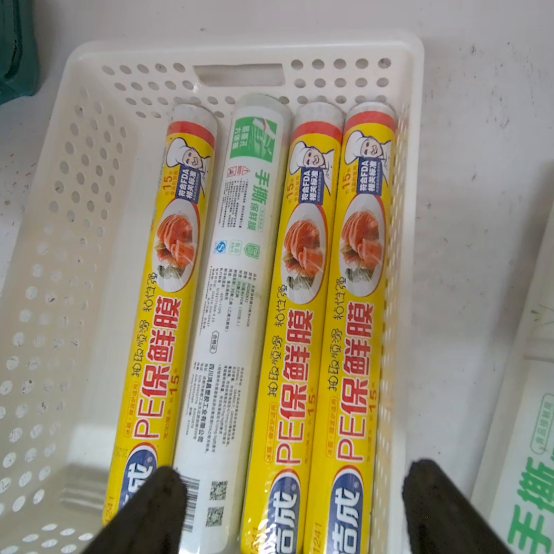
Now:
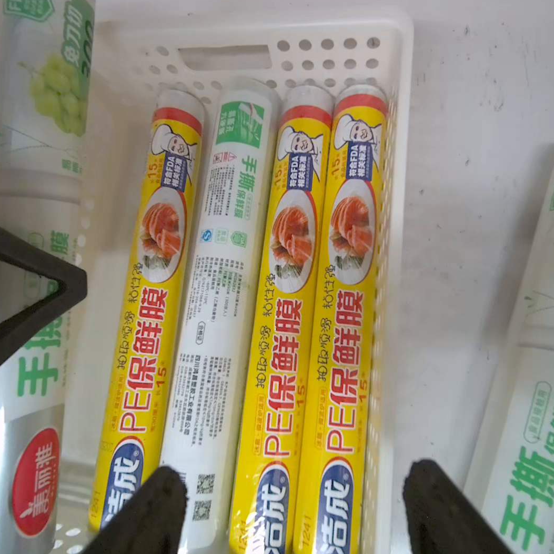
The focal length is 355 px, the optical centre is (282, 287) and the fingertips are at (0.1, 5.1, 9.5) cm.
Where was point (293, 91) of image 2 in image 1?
[305, 107]
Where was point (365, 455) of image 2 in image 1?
[375, 463]
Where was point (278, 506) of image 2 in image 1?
[289, 513]
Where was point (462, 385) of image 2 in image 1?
[469, 396]
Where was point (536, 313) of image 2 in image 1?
[542, 327]
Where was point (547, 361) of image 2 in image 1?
[553, 374]
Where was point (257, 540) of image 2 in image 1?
[268, 546]
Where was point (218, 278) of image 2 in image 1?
[231, 289]
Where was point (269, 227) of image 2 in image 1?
[281, 239]
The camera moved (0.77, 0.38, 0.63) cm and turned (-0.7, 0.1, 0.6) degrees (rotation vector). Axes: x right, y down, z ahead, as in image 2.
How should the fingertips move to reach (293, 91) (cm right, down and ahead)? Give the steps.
In image 1: (305, 107)
Lens distortion: small
With the camera's turn undone = (305, 107) rotated by (0.7, -0.1, -0.6) degrees = (303, 101)
Parallax in x = 303 - 293 = 10 px
Pixels from centre = 303 - 282 = 21 px
Depth = (focal length * move right - pixels from centre * move ahead) / parallax = (355 * 0.77 - 21 * 0.63) / 10 = (273.35 - 13.23) / 10 = 260.12 / 10 = 26.0 cm
Right of the camera: about 0.8 cm
Down from the camera: about -13.4 cm
Offset = (right, down, depth) - fingertips = (0.8, -13.4, 26.0) - (0.1, 5.1, 9.5) = (0.7, -18.5, 16.5) cm
Would the fingertips close on that exact spot? no
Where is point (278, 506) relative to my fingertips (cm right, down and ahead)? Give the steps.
In image 1: (289, 513)
Lens distortion: small
With the camera's turn undone = (289, 513) rotated by (0.7, -0.1, -0.6) degrees = (291, 507)
Parallax in x = 291 - 278 = 13 px
Pixels from centre = 291 - 282 = 9 px
Depth = (focal length * move right - pixels from centre * move ahead) / parallax = (355 * 0.77 - 9 * 0.63) / 13 = (273.35 - 5.67) / 13 = 267.68 / 13 = 20.6 cm
Right of the camera: about -0.3 cm
Down from the camera: about 11.9 cm
Offset = (right, down, depth) - fingertips = (-0.3, 11.9, 20.6) - (0.1, 5.1, 9.5) = (-0.4, 6.8, 11.1) cm
Would the fingertips close on that exact spot? no
